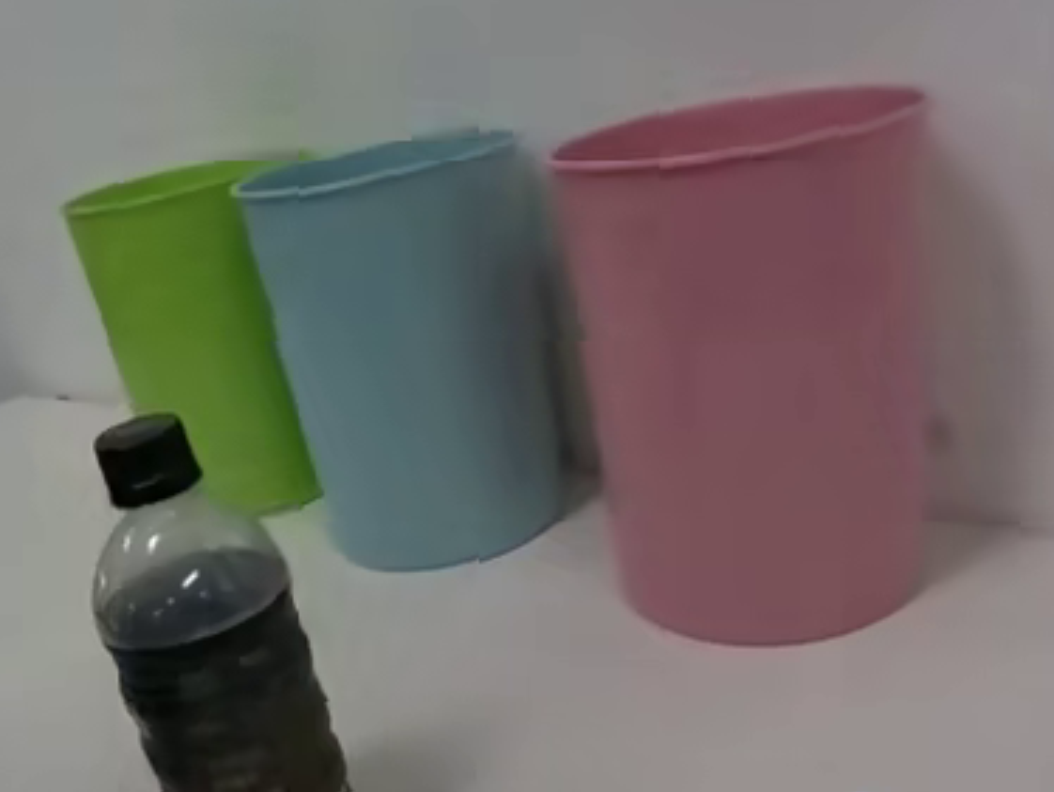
Of the bottle and the black cap located at 136,460, which is smaller once you account for perspective? Answer: the black cap
With fingers that open to 30cm, is the pink bin located at 756,325 narrow enough for the gripper to close around it? Yes or no? Answer: yes
The pink bin located at 756,325 is the target. Which way does the bottle have to move in the image to reach it, right or left? Answer: right
